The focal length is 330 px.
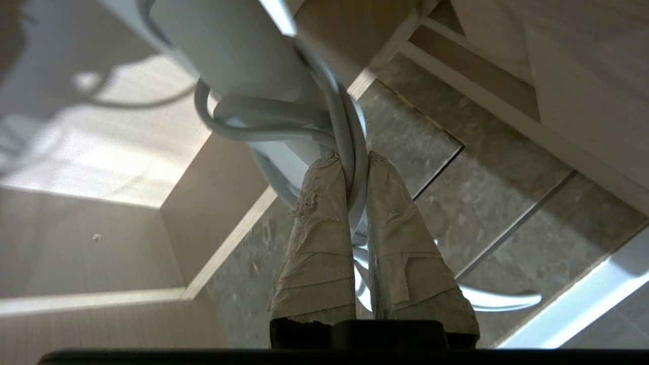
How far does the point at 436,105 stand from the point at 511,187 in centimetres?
11.7

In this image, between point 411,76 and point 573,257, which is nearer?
point 573,257

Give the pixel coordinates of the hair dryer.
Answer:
[228,45]

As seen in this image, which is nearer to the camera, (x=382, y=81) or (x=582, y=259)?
(x=582, y=259)

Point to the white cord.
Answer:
[349,132]

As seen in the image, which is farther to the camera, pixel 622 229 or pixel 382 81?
pixel 382 81

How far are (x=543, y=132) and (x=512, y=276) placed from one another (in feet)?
0.414

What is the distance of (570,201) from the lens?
268mm

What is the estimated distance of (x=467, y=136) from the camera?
0.329m

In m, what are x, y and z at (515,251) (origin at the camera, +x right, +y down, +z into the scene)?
(0.165, 0.060, 0.284)

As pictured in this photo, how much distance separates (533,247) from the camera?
0.277 m

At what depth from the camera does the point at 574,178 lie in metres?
0.270

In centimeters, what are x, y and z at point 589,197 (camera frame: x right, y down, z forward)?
(21.2, 1.2, 26.1)

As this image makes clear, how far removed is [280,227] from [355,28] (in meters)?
0.274

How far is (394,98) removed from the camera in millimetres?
386

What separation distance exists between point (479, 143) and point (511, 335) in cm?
17.6

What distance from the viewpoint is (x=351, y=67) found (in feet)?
0.911

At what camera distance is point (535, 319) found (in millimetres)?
272

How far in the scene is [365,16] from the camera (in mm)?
277
